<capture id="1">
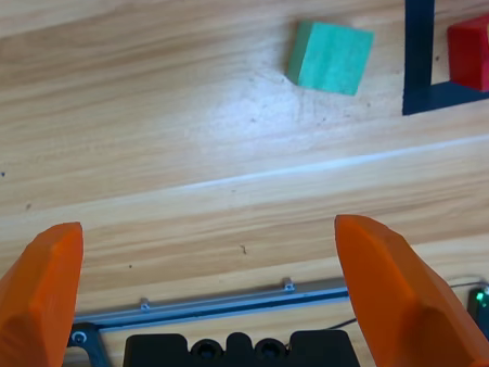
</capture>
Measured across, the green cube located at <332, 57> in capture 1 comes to 5.5 cm.
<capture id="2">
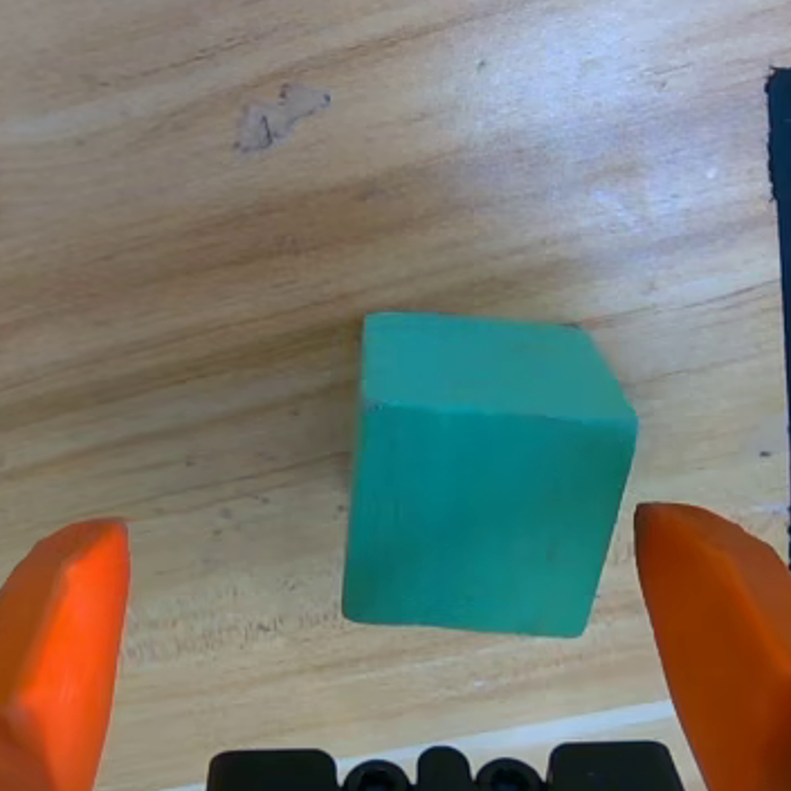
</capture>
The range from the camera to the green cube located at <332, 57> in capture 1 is 27.2 cm.
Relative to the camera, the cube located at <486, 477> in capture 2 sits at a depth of 13.2 cm.
